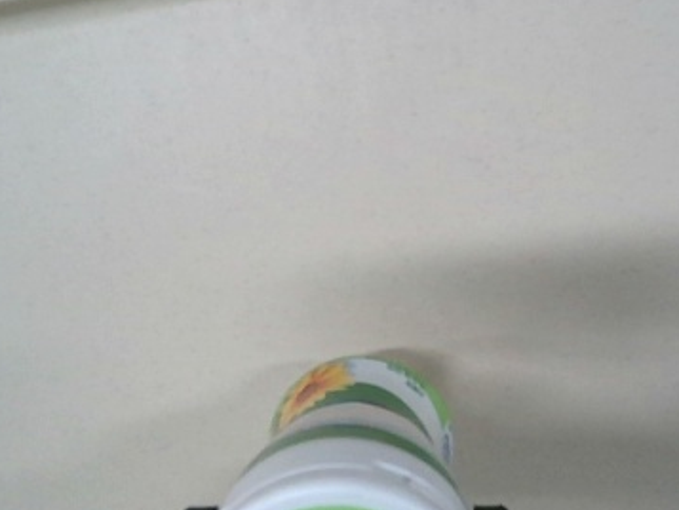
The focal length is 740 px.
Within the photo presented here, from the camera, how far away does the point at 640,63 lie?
0.207 metres

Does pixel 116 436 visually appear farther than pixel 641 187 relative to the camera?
Yes

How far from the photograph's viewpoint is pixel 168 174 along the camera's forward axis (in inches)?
9.07

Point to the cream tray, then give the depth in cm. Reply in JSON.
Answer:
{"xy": [63, 204], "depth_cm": 23.6}

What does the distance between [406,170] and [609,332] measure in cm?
7.9

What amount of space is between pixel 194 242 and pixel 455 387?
93mm

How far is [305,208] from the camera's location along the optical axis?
0.226m

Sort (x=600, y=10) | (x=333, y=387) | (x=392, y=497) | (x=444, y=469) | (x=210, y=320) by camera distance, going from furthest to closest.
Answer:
(x=210, y=320)
(x=600, y=10)
(x=333, y=387)
(x=444, y=469)
(x=392, y=497)

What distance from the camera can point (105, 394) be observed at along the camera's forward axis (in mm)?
243

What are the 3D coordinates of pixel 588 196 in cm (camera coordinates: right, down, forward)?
(7.4, -1.7, 21.4)

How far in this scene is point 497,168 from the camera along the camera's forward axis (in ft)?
0.711

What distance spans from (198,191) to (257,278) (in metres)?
0.032

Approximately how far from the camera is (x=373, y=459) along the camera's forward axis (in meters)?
0.132

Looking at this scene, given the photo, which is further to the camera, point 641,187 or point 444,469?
point 641,187

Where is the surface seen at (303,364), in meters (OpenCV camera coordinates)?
(-0.011, 0.035, 0.232)

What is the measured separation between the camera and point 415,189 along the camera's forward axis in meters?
0.221

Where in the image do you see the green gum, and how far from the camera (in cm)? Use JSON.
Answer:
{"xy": [345, 480], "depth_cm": 12.5}

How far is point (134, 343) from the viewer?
0.239 meters

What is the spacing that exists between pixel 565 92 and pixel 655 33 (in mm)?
30
